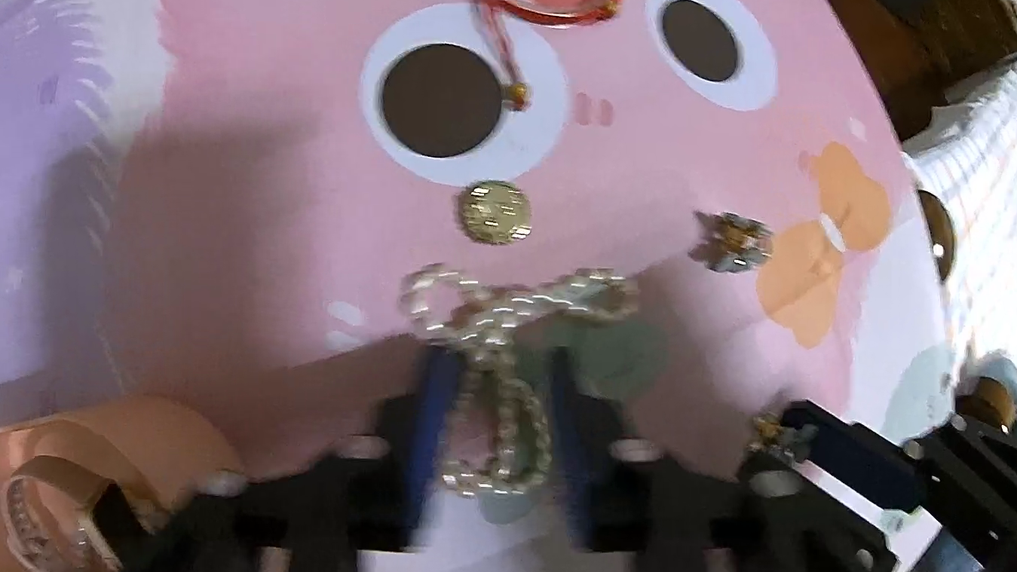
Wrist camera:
The estimated width of the round gold pendant is 0.9 inches.
Relative to the camera, the round gold pendant sits at a depth of 5.5 inches.
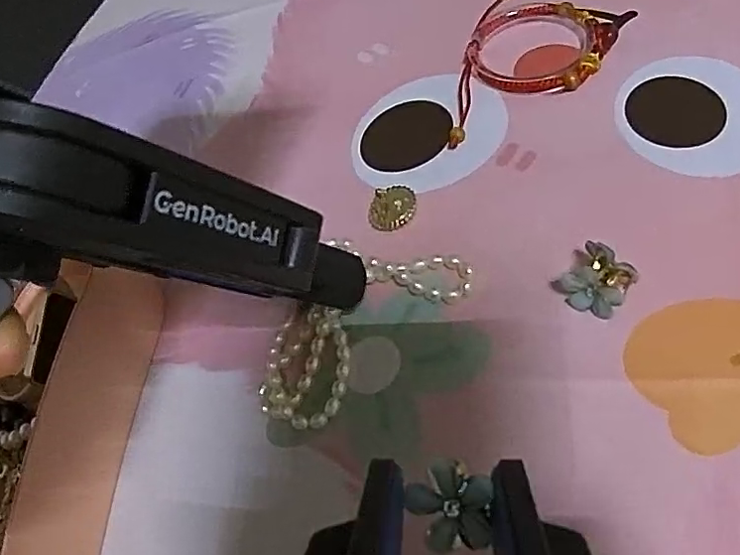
The estimated width of the small teal flower brooch at (593, 287) is 0.8 inches.
Relative to the camera, the small teal flower brooch at (593, 287) sits at a depth of 7.7 inches.
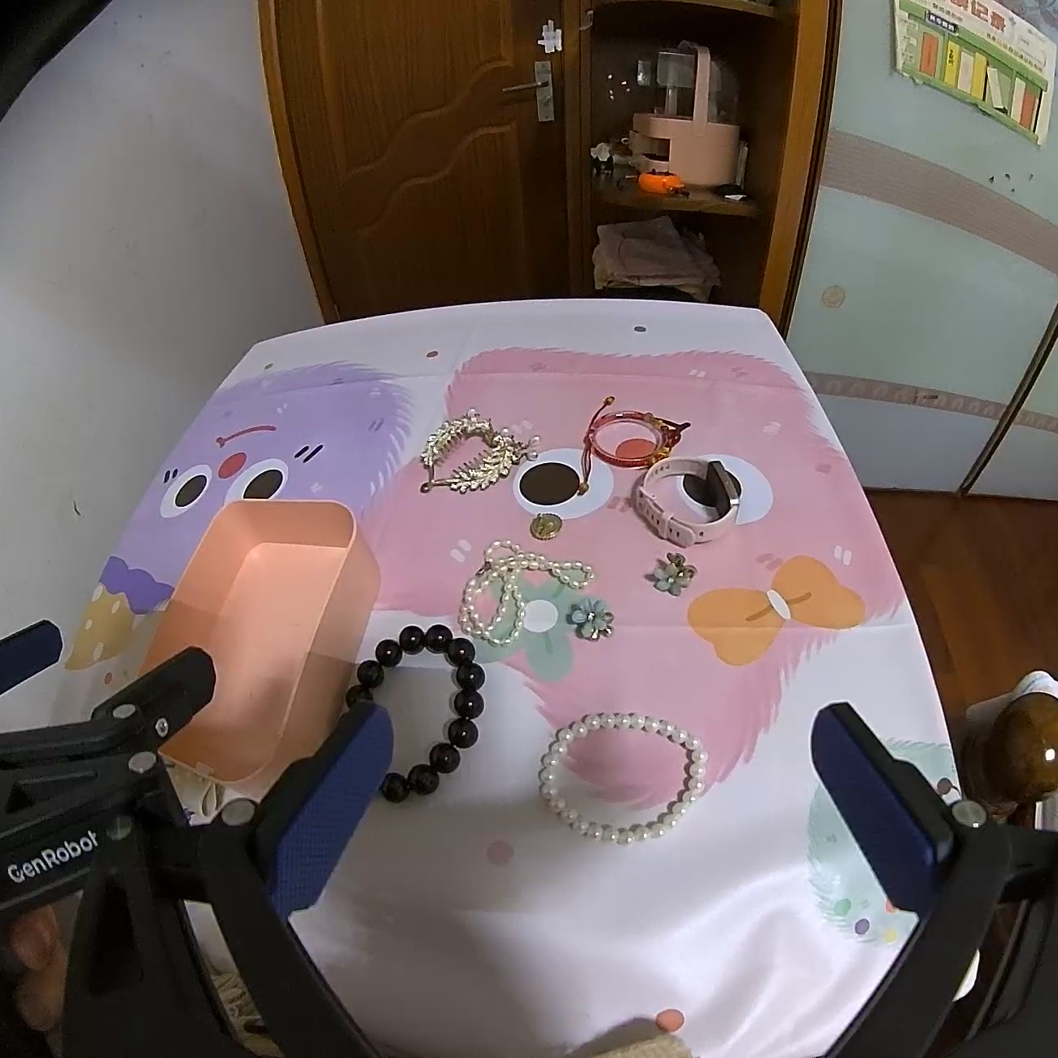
The estimated width of the pink watch is 2.6 inches.
Relative to the camera, the pink watch sits at a depth of 11.9 inches.
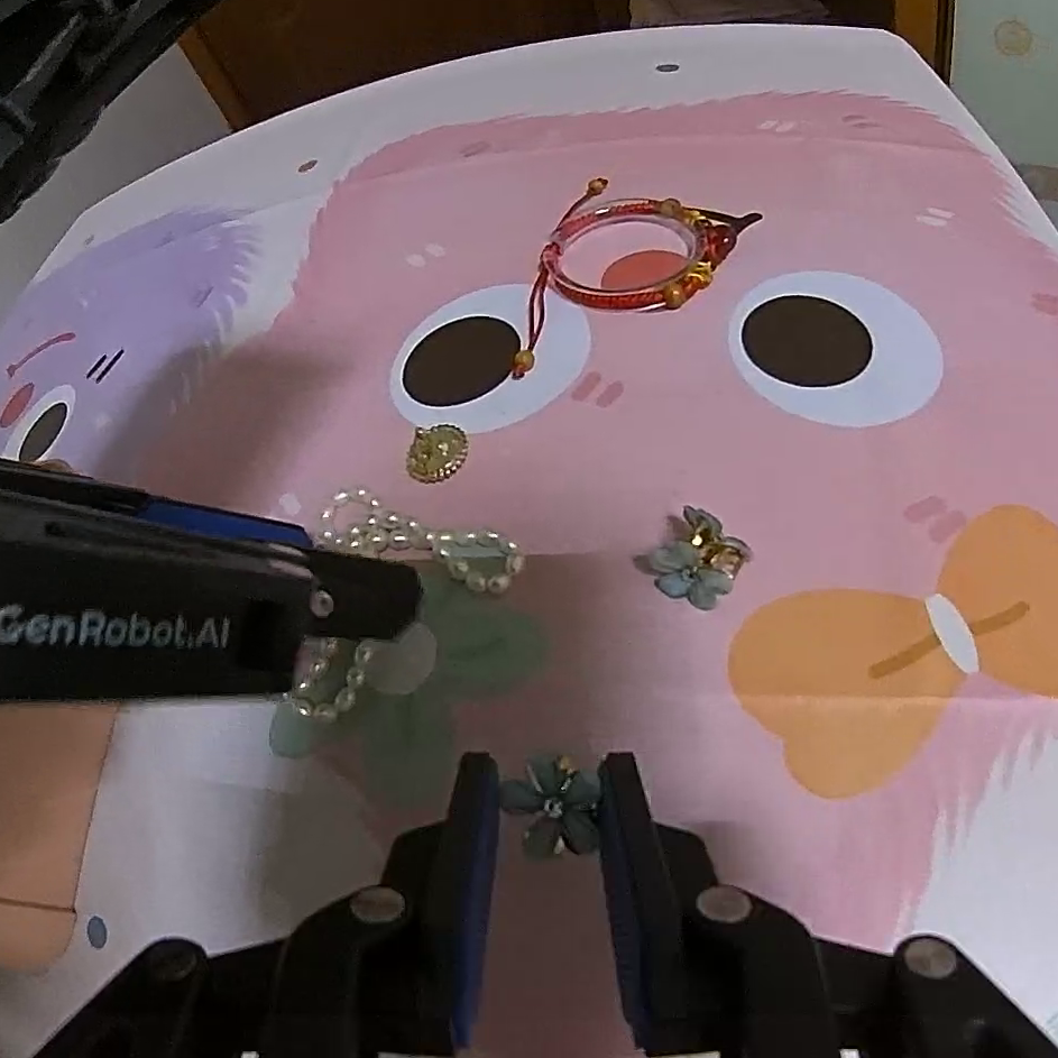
Relative to the camera, the small teal flower brooch at (696, 563) sits at a depth of 6.7 inches.
